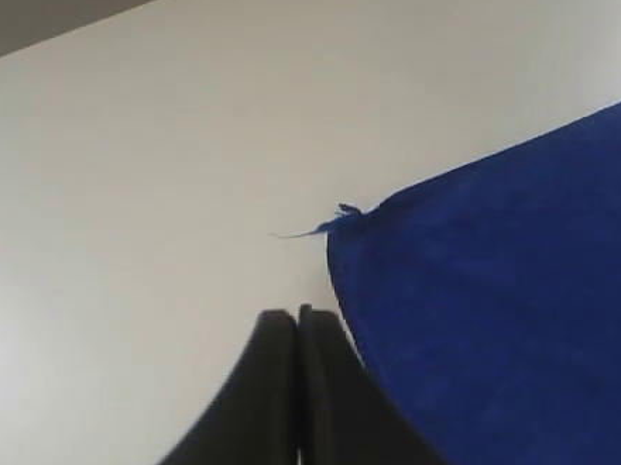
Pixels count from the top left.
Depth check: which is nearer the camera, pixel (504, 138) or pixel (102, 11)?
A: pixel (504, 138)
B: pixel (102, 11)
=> A: pixel (504, 138)
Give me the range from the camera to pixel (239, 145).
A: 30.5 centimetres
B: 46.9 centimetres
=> B: 46.9 centimetres
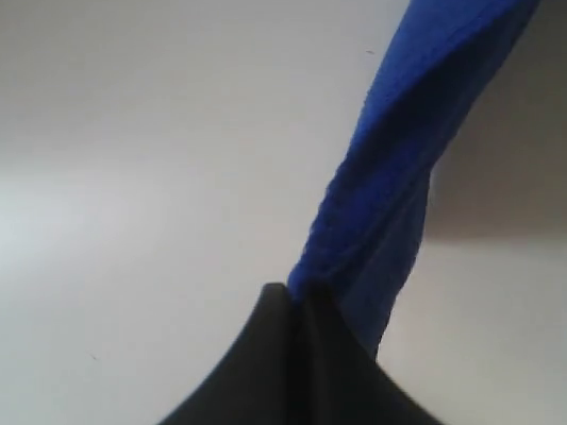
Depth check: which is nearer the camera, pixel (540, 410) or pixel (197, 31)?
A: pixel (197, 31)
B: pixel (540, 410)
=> B: pixel (540, 410)
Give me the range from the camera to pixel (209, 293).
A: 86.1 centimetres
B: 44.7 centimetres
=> B: 44.7 centimetres
